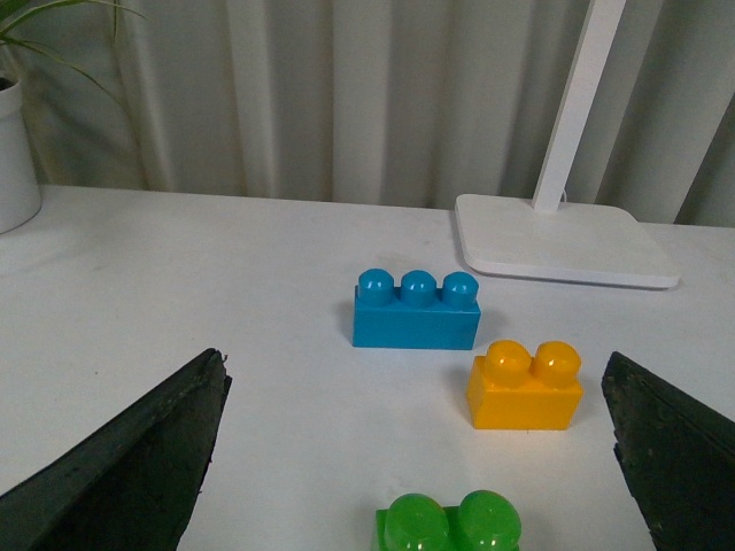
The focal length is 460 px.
1. How far left or right should I steer the arm to line up with the yellow block at x=527, y=387? In mm, please. A rough figure will do.
right: 90 mm
2. What is the projected distance from the fingertips to the yellow block at x=527, y=387 along the approach direction? In mm, please. A rough figure will do.
about 134 mm
3. you need to point at the green block at x=450, y=527 - up or down in your camera picture?
down
4. Forward distance along the gripper's pointing direction, fingertips to the green block at x=450, y=527? In mm, please. A rough figure will do.
about 44 mm
5. For the next grasp on the green block at x=450, y=527, shift left or shift right?
right
6. In the gripper's frame of reference, is the yellow block at x=527, y=387 up or down from the jaws' axis, and how much? In mm, please. A rough figure will do.
down: 132 mm
